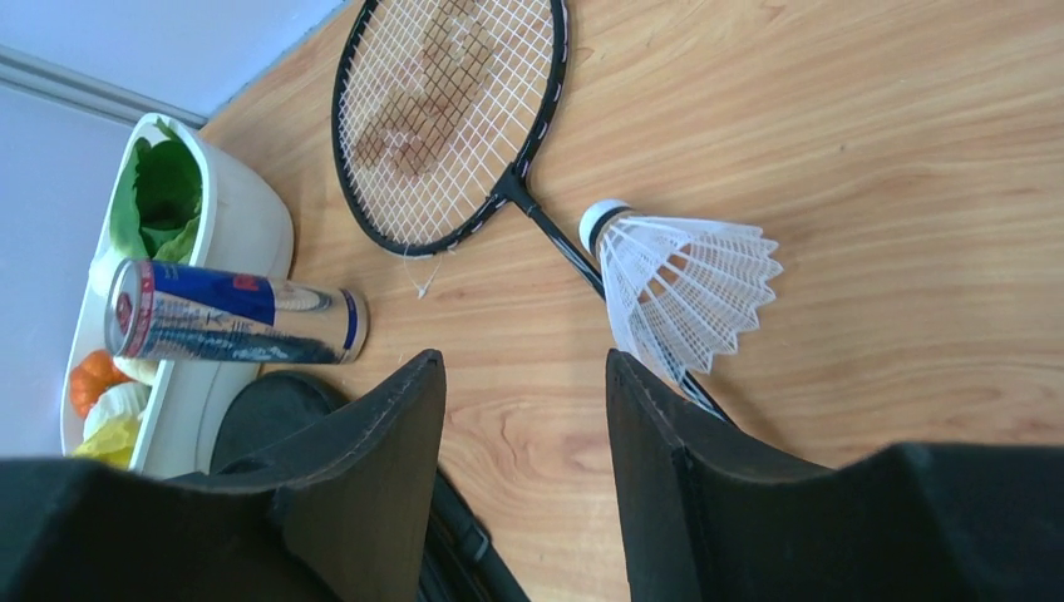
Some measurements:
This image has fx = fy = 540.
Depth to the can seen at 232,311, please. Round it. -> around 12 in
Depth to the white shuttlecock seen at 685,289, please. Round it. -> around 8 in
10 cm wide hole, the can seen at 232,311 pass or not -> yes
